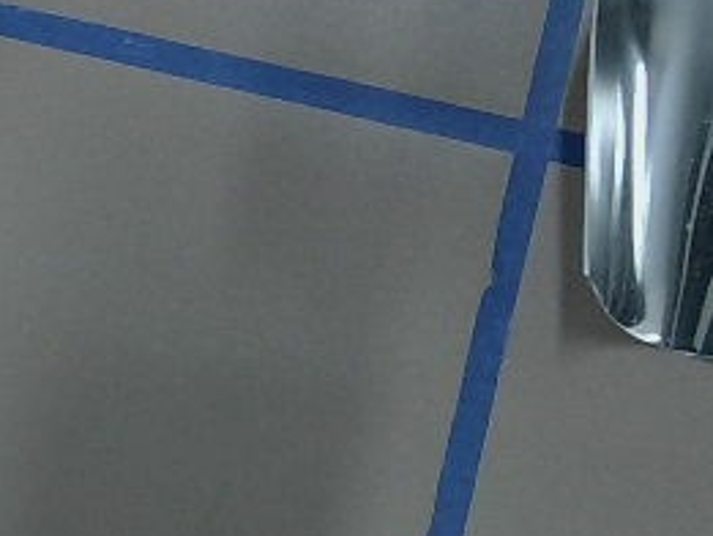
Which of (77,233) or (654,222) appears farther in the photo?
(77,233)

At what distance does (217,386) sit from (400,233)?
0.219 feet

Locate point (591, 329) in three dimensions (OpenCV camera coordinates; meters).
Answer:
(0.065, 0.017, 0.354)

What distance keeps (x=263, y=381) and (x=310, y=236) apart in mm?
43

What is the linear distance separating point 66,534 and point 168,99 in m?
0.12

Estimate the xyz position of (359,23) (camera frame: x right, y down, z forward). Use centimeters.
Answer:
(0.1, -7.1, 36.2)

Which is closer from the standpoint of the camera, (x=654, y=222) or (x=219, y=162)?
(x=654, y=222)

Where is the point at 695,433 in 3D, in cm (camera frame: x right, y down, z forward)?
(9.3, 4.5, 35.1)

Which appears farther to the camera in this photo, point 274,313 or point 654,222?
point 274,313

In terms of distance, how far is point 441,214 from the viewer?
1.174 ft

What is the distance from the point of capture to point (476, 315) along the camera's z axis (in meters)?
0.35

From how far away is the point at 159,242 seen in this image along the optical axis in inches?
14.18

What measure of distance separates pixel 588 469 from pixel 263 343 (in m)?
0.10

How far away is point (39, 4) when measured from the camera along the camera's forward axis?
0.37 metres

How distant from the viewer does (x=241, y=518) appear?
0.35 metres

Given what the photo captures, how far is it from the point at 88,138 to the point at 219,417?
0.09m

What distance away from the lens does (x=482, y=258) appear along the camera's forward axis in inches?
14.04

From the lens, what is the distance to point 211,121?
0.36m

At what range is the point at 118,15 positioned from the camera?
0.36m

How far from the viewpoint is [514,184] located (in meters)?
0.36

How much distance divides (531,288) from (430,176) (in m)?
0.04
